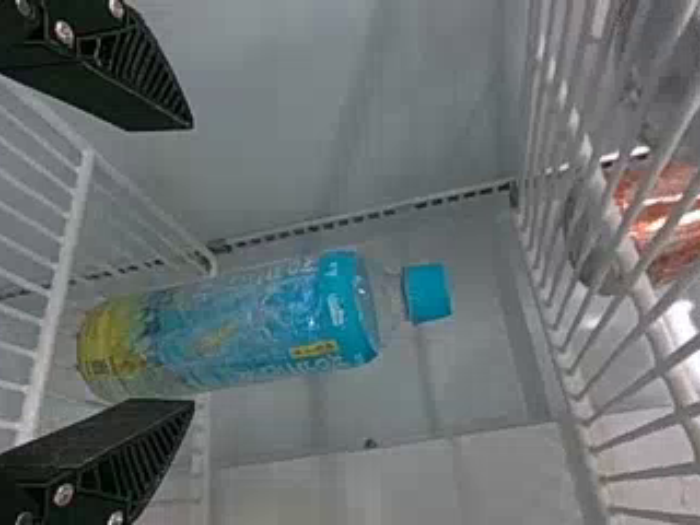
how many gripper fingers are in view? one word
Two
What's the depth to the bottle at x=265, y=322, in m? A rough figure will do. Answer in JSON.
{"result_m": 0.24}
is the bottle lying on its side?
Yes, on its side.
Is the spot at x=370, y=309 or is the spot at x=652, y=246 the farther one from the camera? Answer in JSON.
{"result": "spot at x=370, y=309"}
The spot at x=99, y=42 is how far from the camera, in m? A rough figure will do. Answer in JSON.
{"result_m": 0.12}
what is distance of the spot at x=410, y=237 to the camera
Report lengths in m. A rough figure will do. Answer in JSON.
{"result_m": 0.43}
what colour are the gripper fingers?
The gripper fingers are black.
